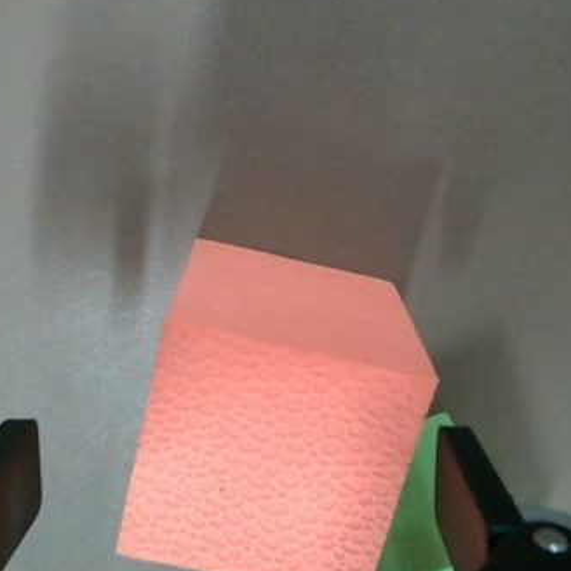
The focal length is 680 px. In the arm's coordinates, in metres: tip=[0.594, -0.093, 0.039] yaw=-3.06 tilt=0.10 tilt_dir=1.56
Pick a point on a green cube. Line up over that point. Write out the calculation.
Green cube: pixel (416, 528)
Where the gripper would land: (238, 460)
Gap right in the picture ≈ 0.044 m
Gap up in the picture ≈ -0.021 m
Picture right, in the arm's axes = (cos(yaw), sin(yaw)) = (cos(-3.06), sin(-3.06)) = (-0.997, -0.082)
Picture up, in the arm's axes = (-sin(yaw), cos(yaw)) = (0.082, -0.997)
Move = gap right · picture right + gap up · picture up = 0.044 · (-0.997, -0.082) + (-0.021) · (0.082, -0.997) = (-0.046, 0.017) m
Goal = tip + move = (0.594, -0.093) + (-0.046, 0.017) = (0.548, -0.076) m
Distance to move = √((-0.046)² + 0.017²) = 0.049 m
Lined up before the move (within 0.02 m)? 0.049 ≥ 0.02, so no
